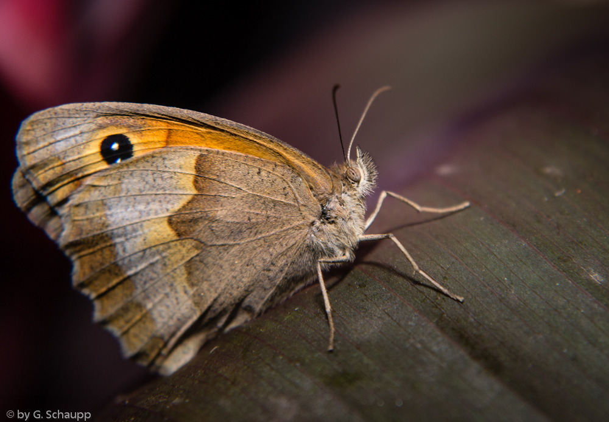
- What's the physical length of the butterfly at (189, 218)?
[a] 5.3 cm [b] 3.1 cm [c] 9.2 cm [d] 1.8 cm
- b
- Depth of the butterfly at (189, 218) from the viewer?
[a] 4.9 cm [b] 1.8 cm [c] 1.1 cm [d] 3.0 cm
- d
